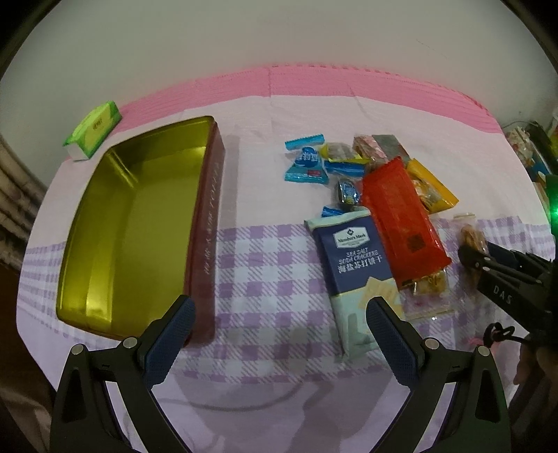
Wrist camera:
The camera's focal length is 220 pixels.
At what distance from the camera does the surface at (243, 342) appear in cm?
15.2
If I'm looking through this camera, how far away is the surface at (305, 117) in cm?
26.7
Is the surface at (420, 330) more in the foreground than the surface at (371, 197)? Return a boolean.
True
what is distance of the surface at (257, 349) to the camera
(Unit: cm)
14.9
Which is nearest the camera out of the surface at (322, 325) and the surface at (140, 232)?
surface at (322, 325)
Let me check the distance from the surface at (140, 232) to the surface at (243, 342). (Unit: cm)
16.0
